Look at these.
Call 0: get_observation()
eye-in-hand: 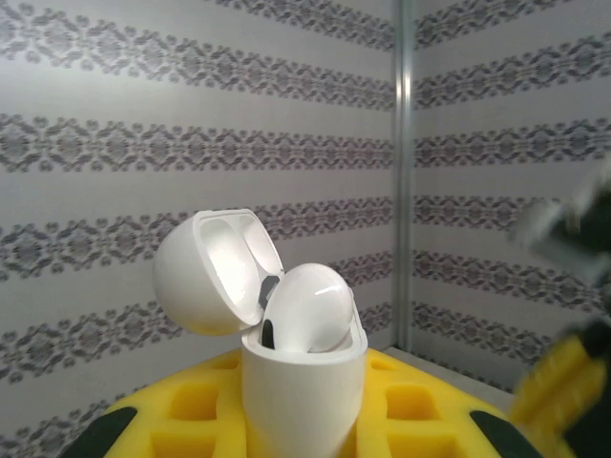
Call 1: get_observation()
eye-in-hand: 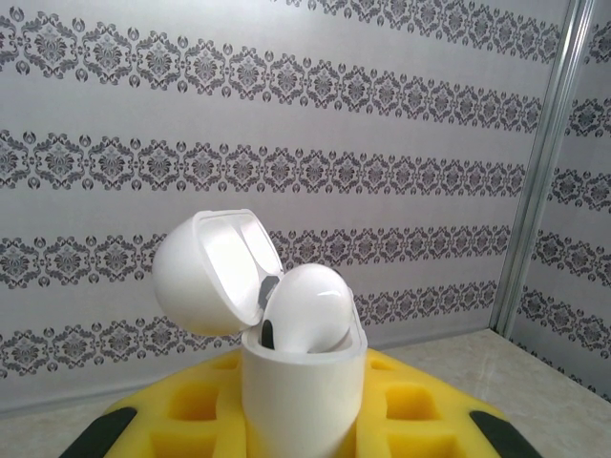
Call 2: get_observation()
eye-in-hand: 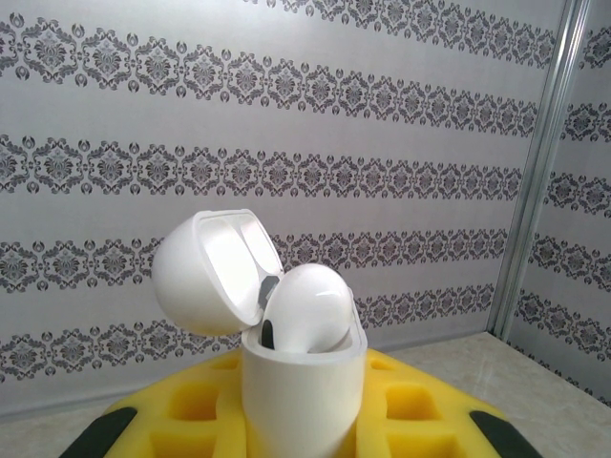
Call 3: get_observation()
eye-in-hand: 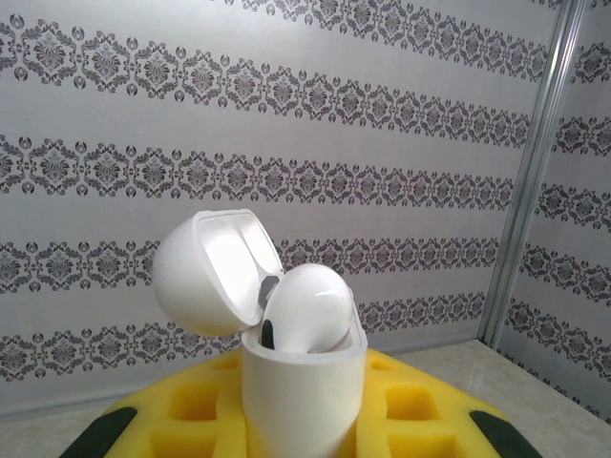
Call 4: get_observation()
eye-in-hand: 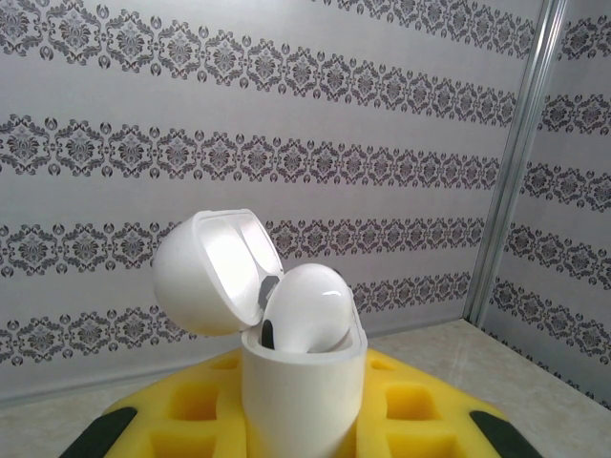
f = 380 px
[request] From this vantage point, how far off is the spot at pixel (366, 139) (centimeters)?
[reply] 65.5 centimetres, roughly.
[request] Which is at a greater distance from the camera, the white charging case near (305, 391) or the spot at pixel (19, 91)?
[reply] It's the spot at pixel (19, 91).
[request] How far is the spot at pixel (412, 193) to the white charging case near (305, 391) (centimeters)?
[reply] ~72.7 centimetres
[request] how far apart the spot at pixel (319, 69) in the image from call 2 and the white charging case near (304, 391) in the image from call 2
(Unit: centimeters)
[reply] They're about 58.9 centimetres apart.
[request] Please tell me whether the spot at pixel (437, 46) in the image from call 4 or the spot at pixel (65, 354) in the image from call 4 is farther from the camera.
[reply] The spot at pixel (437, 46) in the image from call 4 sits farther back.
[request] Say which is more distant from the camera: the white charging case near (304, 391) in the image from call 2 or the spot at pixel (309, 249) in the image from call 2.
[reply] Looks like the spot at pixel (309, 249) in the image from call 2.
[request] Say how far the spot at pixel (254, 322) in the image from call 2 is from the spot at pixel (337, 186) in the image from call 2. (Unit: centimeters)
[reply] Best guess: 59.1 centimetres.
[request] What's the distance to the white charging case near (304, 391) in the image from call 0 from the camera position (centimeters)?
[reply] Close to 5.6 centimetres.
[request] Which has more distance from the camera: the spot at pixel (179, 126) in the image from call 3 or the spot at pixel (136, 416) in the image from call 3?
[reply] The spot at pixel (179, 126) in the image from call 3, I'd say.
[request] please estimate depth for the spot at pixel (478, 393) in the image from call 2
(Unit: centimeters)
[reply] I'd say 64.2 centimetres.
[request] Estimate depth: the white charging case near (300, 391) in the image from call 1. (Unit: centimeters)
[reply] 5.5 centimetres or so.
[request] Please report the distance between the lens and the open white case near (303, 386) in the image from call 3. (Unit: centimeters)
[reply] 6.1 centimetres.
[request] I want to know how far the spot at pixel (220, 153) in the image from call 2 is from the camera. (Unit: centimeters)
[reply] I'd estimate 55.1 centimetres.
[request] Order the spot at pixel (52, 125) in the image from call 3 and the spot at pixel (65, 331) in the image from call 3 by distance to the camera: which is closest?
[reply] The spot at pixel (52, 125) in the image from call 3 is nearer.
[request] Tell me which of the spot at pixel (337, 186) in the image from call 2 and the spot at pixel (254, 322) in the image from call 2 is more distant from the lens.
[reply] The spot at pixel (337, 186) in the image from call 2 is farther.
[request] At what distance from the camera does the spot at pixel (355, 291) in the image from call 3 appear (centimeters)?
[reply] Somewhere near 72.7 centimetres.
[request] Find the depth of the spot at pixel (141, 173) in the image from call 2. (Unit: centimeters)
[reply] It's 51.7 centimetres away.
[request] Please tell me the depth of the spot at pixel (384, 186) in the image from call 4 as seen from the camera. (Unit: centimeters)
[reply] It's 70.3 centimetres away.
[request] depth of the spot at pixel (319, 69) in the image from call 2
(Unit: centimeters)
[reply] Maybe 57.5 centimetres.
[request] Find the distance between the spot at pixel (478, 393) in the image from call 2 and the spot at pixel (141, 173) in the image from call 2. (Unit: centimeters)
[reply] approx 65.1 centimetres
